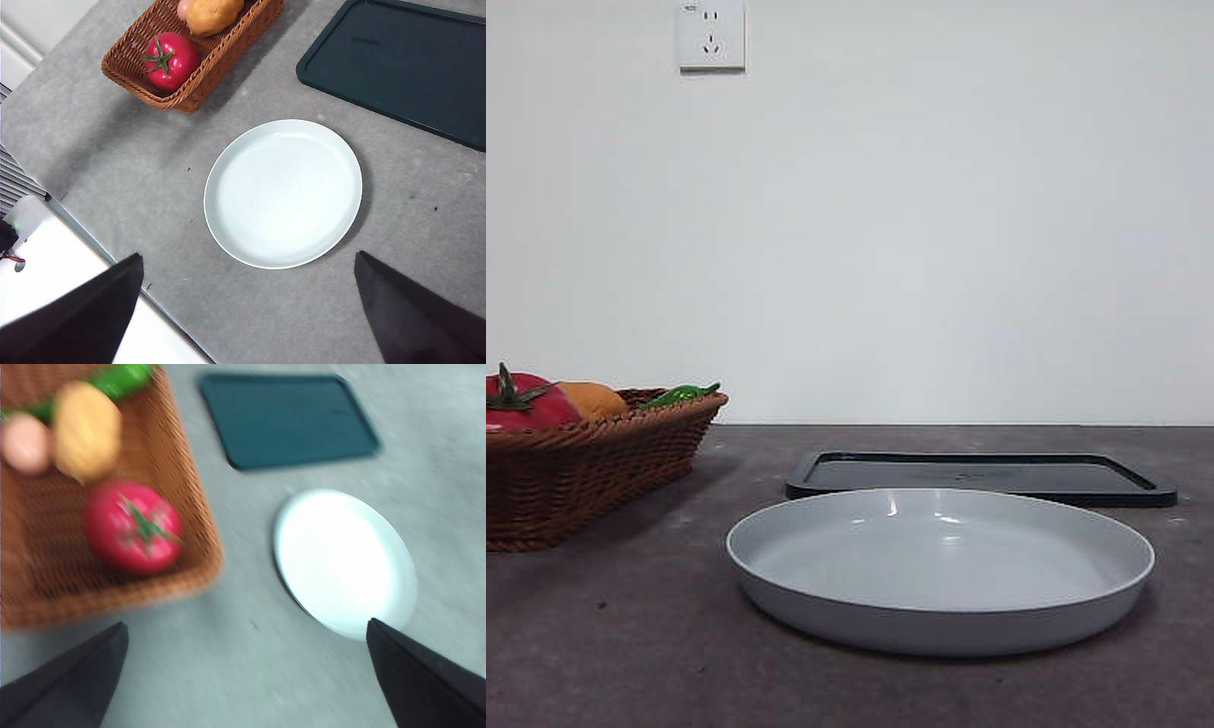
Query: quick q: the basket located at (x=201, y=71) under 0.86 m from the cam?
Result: yep
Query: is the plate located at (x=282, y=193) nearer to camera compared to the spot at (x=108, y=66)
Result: yep
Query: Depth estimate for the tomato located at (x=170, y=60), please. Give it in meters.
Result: approximately 0.49 m
